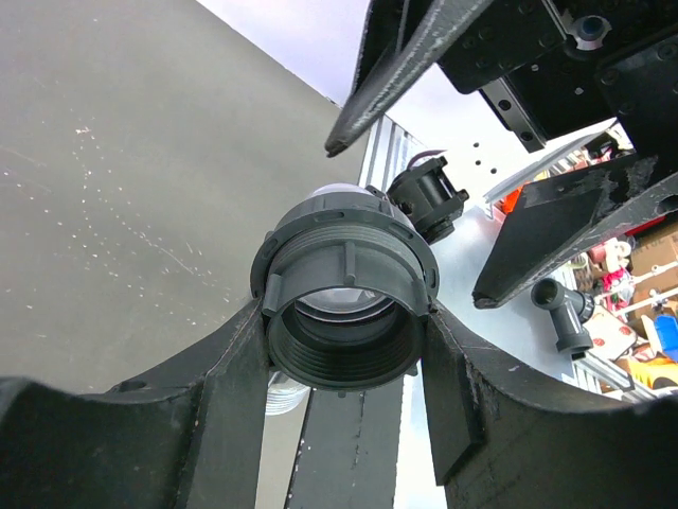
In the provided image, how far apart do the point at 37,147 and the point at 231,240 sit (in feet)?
0.632

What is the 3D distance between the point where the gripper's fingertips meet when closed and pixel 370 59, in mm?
95

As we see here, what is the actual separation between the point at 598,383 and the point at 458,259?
38.1 cm

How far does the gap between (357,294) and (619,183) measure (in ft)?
0.365

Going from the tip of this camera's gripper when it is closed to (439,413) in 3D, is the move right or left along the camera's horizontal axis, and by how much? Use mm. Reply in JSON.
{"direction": "right", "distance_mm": 25}

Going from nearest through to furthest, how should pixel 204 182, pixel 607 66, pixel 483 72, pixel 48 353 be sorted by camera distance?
pixel 607 66 < pixel 483 72 < pixel 48 353 < pixel 204 182

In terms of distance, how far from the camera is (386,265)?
12.8 centimetres

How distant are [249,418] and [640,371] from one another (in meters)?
2.749

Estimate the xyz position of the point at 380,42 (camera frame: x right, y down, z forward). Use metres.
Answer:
(0.014, -0.082, 0.160)

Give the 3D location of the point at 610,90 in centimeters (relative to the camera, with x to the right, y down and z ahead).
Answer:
(10.3, -6.4, 15.8)

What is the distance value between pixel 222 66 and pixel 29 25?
0.218m

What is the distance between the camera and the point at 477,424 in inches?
3.13

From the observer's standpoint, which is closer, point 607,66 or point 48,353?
point 607,66

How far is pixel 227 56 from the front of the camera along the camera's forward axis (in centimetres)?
59.1

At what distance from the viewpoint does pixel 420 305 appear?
127mm

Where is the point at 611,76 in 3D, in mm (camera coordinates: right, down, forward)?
(101, -67, 155)

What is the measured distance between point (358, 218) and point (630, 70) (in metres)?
0.116

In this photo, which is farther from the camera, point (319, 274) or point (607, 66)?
point (607, 66)

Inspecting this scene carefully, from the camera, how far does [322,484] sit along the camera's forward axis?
0.380 metres

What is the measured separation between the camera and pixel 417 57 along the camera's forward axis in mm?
126

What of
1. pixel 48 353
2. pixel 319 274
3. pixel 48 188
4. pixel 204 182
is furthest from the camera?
pixel 204 182

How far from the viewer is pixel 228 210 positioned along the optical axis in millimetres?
466

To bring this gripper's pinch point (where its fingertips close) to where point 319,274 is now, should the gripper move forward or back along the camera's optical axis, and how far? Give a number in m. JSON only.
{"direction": "back", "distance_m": 0.027}

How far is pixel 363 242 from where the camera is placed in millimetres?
130

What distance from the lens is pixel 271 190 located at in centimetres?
52.1

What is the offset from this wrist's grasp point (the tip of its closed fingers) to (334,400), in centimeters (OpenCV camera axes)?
(-1.2, 13.2, 28.0)
